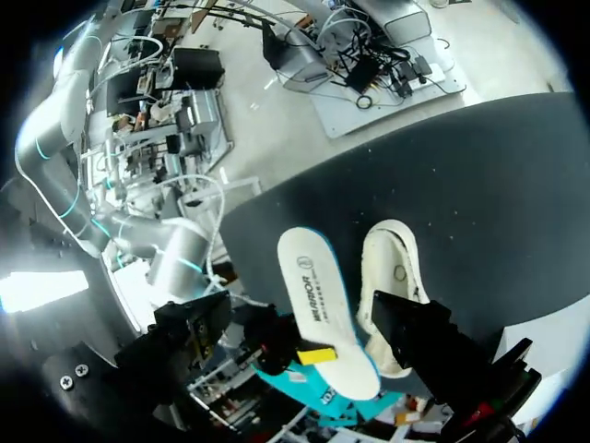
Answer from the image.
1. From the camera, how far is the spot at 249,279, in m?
0.65
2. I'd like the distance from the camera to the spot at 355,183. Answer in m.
0.29
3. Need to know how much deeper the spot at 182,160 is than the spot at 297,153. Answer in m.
1.28
